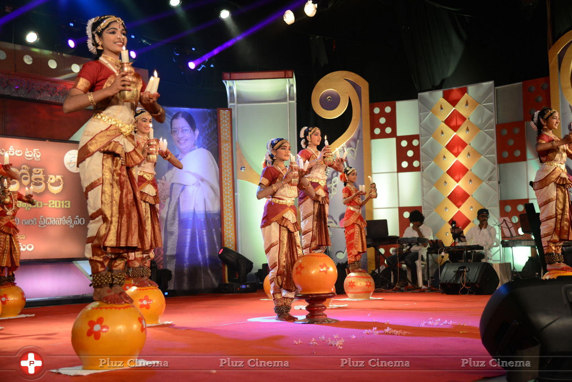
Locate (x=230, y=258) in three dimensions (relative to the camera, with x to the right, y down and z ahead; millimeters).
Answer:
(-1041, 1261, 9844)

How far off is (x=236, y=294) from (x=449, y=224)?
4.23 m

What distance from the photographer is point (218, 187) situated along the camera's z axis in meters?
10.2

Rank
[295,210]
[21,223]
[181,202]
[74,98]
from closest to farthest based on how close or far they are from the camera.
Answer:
1. [74,98]
2. [295,210]
3. [21,223]
4. [181,202]

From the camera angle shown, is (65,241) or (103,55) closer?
(103,55)

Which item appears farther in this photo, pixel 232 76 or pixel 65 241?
pixel 232 76

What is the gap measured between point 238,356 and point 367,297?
4623 millimetres

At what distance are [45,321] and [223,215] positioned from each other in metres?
4.77

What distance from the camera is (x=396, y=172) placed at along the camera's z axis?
423 inches

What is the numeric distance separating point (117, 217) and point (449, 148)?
27.9ft

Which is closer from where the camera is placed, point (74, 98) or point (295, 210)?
point (74, 98)

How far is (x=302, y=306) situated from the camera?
6.24 m

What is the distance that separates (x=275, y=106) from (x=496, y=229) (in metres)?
4.78

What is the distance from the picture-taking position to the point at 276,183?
4.65 metres

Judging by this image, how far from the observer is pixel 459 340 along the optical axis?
3.41 m

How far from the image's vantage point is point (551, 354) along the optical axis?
2107 millimetres

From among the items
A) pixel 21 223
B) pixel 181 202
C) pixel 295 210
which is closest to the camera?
pixel 295 210

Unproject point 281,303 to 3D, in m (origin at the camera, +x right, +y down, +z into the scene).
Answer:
(-0.04, 1.03, 4.86)

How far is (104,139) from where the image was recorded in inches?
109

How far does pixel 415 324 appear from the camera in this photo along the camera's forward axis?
171 inches

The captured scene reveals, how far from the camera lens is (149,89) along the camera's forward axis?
2758 mm

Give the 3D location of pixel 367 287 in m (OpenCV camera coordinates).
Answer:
(1.13, 1.33, 7.32)

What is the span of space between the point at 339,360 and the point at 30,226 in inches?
270
